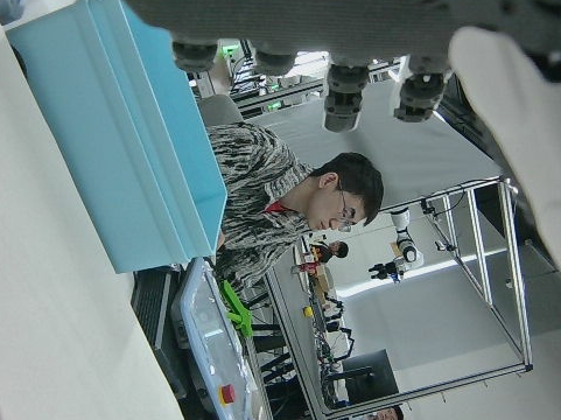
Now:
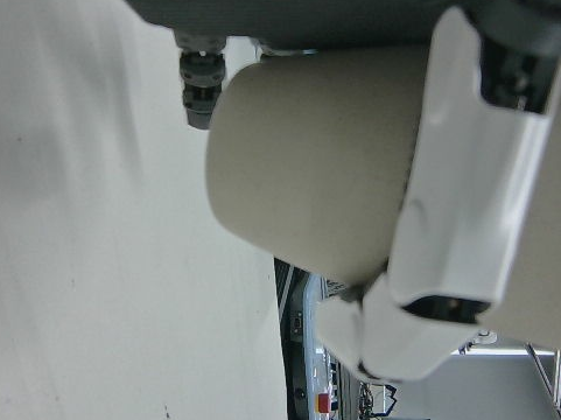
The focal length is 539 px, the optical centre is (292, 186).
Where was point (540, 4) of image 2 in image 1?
on the gripper
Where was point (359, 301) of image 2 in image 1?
on the gripper
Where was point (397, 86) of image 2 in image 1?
out of view
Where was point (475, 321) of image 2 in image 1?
on the gripper
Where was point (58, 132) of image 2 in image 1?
out of view
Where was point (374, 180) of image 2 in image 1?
out of view
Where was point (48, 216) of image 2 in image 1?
out of view
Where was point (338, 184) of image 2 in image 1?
out of view
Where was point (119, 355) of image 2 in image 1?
out of view
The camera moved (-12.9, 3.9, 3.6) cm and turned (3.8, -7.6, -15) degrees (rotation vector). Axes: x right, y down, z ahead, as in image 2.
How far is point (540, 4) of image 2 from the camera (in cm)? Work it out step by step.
In image 1: it moves with the camera, so can't triangulate
Depth by eye ≈ 6.6 cm
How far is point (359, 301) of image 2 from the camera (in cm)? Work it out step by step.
In image 1: it moves with the camera, so can't triangulate
Depth by eye ≈ 10.6 cm
